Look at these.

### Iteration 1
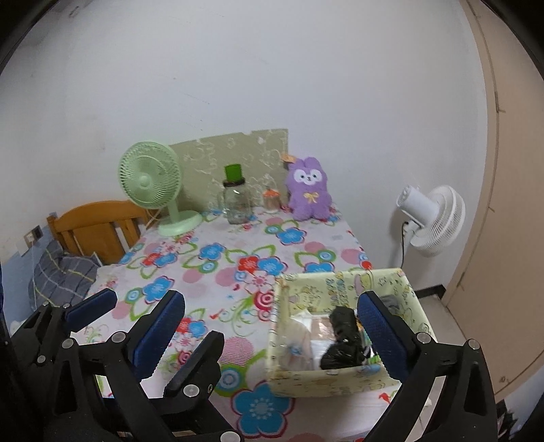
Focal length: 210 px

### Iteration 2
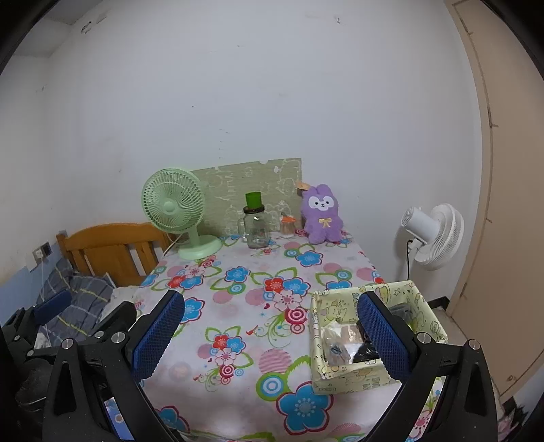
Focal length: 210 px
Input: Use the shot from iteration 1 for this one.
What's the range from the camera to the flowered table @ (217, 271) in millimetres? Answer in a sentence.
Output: Measured from the camera, the flowered table @ (217, 271) is 463 millimetres away.
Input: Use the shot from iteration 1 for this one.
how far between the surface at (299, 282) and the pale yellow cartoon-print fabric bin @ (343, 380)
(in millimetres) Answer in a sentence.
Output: A straight line from the surface at (299, 282) to the pale yellow cartoon-print fabric bin @ (343, 380) would be 154 millimetres long.
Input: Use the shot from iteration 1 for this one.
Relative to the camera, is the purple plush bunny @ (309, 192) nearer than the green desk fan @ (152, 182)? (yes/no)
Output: No
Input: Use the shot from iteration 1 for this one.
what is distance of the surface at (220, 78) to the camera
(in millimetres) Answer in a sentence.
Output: The camera sees the surface at (220, 78) at a depth of 555 millimetres.
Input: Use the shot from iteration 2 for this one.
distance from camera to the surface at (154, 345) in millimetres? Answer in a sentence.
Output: In camera coordinates, the surface at (154, 345) has a depth of 71 millimetres.
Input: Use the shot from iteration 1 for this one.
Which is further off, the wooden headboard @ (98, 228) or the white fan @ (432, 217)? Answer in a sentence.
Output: Comparing the white fan @ (432, 217) and the wooden headboard @ (98, 228), the more distant object is the wooden headboard.
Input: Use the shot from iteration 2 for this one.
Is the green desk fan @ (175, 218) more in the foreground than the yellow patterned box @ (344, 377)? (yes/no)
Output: No
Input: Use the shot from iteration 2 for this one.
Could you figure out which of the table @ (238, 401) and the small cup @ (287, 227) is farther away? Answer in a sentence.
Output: In terms of distance to the camera, between the table @ (238, 401) and the small cup @ (287, 227) the larger belongs to the small cup.
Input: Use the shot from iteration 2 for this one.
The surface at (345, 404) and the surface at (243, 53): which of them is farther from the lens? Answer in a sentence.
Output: In terms of distance to the camera, between the surface at (345, 404) and the surface at (243, 53) the larger belongs to the surface at (243, 53).
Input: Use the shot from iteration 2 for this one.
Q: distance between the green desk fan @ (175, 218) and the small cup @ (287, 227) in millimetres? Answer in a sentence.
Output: From the green desk fan @ (175, 218) to the small cup @ (287, 227) it is 387 millimetres.
